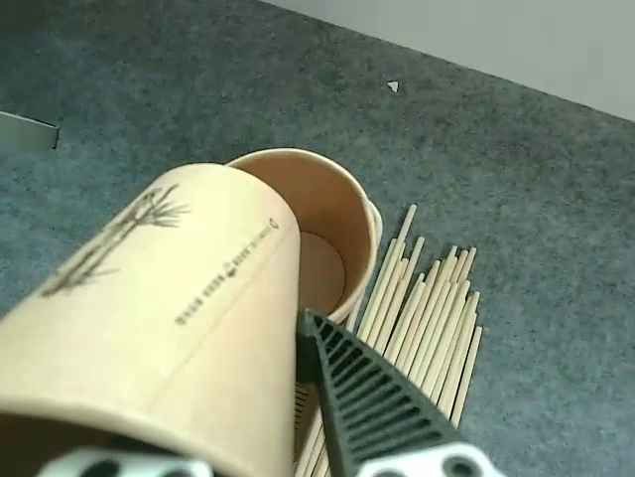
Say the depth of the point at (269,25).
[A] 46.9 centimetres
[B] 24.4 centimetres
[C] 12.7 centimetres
[A] 46.9 centimetres
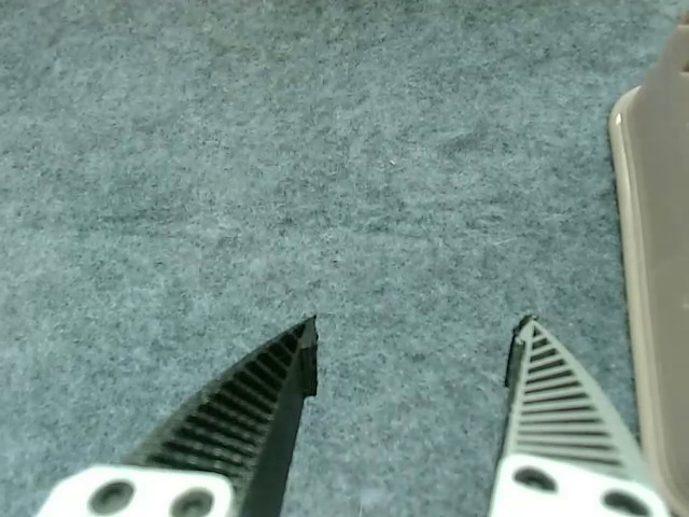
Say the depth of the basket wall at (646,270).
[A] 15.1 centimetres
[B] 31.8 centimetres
[A] 15.1 centimetres
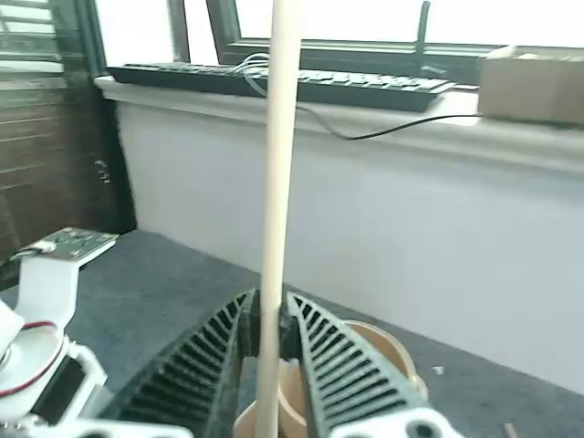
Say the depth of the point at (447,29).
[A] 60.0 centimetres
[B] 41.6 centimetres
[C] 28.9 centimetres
[A] 60.0 centimetres
